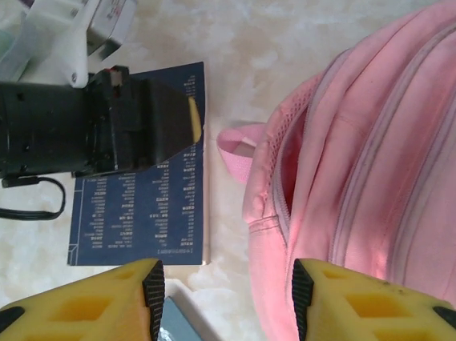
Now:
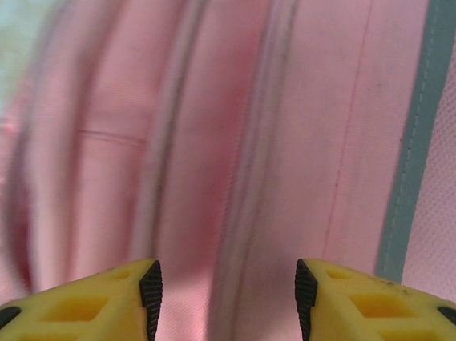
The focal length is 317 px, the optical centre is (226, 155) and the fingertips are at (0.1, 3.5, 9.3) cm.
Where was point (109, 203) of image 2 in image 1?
[342, 156]
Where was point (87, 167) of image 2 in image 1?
[336, 132]
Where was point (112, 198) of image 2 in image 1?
[344, 154]
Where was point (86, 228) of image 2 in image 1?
[327, 165]
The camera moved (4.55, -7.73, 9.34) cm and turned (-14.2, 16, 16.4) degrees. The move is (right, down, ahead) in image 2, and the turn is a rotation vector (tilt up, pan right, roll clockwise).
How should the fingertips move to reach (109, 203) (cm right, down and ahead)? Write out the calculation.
Match in image 1: (342, 156)
Lens distortion: small
With the camera's turn undone = (342, 156) rotated by (14.2, -16, -16.4) degrees = (237, 58)
Disparity in y = 58 − 203 = -145 px
Pixels from centre = 58 − 155 = -97 px
Depth = (focal length × move down − pixels from centre × move ahead) ÷ disparity = (317 × (-7.73) − (-97) × 9.34) ÷ (-145) = (-2450.41 − (-905.98)) ÷ (-145) = -1544.43 ÷ (-145) = 10.7 cm
Right of the camera = (x − centre x) × depth ÷ focal length = (109 − 226) × 10.7 ÷ 317 = -3.9 cm
Down from the camera = (y − centre y) × depth ÷ focal length = (203 − 155) × 10.7 ÷ 317 = 1.6 cm
From the fingertips = (right, down, depth) − fingertips = (-3.9, 1.6, 10.7) − (0.1, 3.5, 9.3) = (-4.0, -1.9, 1.4) cm
Between the fingers? no
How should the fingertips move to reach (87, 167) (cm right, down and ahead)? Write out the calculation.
Match in image 1: (336, 132)
Lens distortion: small
With the camera's turn undone = (336, 132) rotated by (14.2, -16, -16.4) degrees = (225, 35)
Disparity in x = 225 − 87 = 138 px
Pixels from centre = 225 − 226 = -1 px
Depth = (focal length × move right − pixels from centre × move ahead) ÷ disparity = (317 × 4.55 − (-1) × 9.34) ÷ 138 = (1442.35 − (-9.34)) ÷ 138 = 1451.69 ÷ 138 = 10.5 cm
Right of the camera = (x − centre x) × depth ÷ focal length = (87 − 226) × 10.5 ÷ 317 = -4.6 cm
Down from the camera = (y − centre y) × depth ÷ focal length = (167 − 155) × 10.5 ÷ 317 = 0.4 cm
From the fingertips = (right, down, depth) − fingertips = (-4.6, 0.4, 10.5) − (0.1, 3.5, 9.3) = (-4.7, -3.1, 1.2) cm
Between the fingers? no
